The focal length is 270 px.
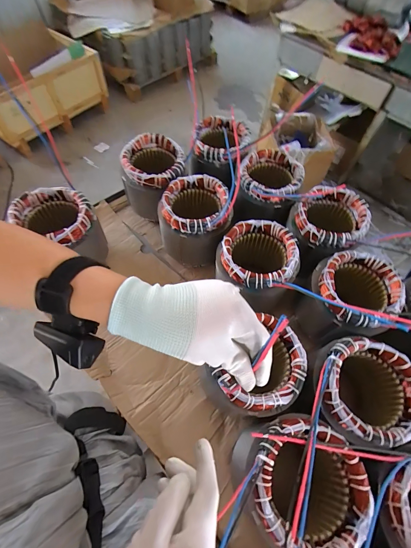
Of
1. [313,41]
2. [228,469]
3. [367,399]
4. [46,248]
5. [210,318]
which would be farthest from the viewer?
[313,41]

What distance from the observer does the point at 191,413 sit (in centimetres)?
48.9

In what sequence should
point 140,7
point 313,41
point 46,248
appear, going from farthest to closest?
point 140,7 → point 313,41 → point 46,248

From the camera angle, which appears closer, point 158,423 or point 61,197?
point 158,423

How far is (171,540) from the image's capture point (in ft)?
0.742

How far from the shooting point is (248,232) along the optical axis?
547 mm

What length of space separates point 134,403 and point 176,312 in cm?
33.0

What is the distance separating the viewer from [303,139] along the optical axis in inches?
70.92

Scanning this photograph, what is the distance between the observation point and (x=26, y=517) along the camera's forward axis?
19.6 centimetres

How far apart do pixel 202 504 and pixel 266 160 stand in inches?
24.98

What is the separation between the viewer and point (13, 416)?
0.234 metres

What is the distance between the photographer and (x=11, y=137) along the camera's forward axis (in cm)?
183.6

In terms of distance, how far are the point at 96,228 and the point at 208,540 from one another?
50.8cm

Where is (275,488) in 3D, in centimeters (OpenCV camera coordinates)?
(8.6, 26.3, 33.6)

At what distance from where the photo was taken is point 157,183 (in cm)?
59.6

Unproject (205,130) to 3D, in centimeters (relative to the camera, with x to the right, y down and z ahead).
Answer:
(-0.1, -35.8, 68.3)

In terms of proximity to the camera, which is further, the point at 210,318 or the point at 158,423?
the point at 158,423

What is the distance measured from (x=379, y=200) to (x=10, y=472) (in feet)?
7.595

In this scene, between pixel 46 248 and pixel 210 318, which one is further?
pixel 46 248

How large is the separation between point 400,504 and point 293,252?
364 mm

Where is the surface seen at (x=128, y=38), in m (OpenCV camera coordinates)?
(-0.498, -1.514, 1.759)

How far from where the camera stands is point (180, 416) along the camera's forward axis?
1.589 feet

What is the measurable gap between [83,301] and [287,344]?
12.46 inches
